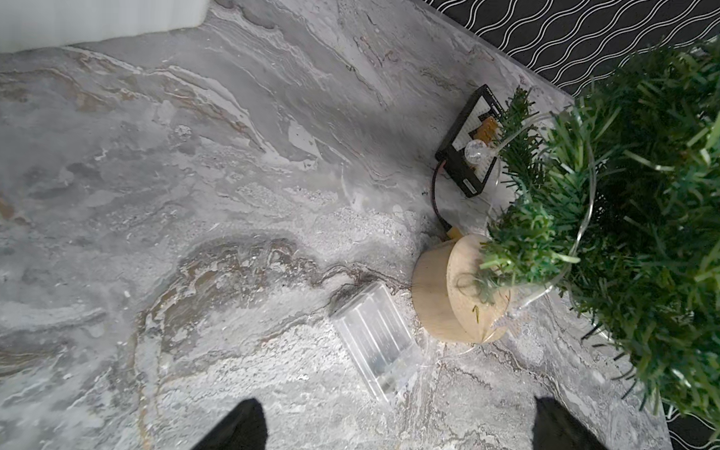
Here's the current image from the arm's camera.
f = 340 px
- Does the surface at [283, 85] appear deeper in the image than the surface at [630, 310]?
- yes
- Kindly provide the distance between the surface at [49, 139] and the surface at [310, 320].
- Around 7.4 in.
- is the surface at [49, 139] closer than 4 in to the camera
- no
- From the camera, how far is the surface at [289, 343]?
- Its depth is about 10.1 in.
